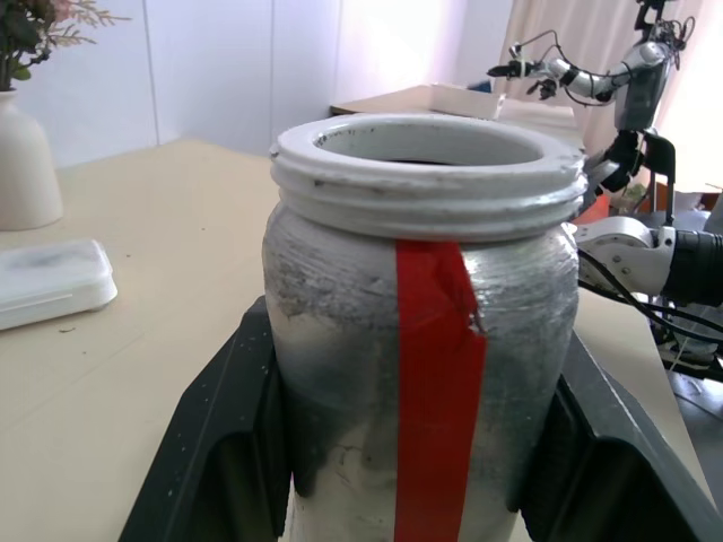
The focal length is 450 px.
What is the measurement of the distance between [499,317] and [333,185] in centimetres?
2.6

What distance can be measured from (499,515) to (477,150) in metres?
0.058

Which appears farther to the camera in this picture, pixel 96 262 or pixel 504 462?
pixel 96 262

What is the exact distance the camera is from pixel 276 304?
6.3 centimetres

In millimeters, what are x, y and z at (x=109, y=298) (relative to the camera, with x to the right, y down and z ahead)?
(-213, 22, 373)

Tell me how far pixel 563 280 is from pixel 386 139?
0.036 m

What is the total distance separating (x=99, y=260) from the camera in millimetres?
389

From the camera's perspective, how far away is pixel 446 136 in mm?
75

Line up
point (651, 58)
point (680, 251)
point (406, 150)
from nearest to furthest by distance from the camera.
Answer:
point (406, 150)
point (680, 251)
point (651, 58)

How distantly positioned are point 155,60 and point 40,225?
0.401m

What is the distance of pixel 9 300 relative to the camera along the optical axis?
32.7 cm

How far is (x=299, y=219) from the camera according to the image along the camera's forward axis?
0.060 metres

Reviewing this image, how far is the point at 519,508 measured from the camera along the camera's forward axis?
70 millimetres

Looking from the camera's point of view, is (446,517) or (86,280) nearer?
(446,517)

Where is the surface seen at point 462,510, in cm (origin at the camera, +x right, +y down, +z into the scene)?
(1.4, 3.4, 6.4)

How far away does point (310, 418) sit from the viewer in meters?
0.064

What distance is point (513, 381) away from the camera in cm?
5.7

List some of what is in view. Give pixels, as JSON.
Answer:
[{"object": "jar", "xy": [424, 329]}]
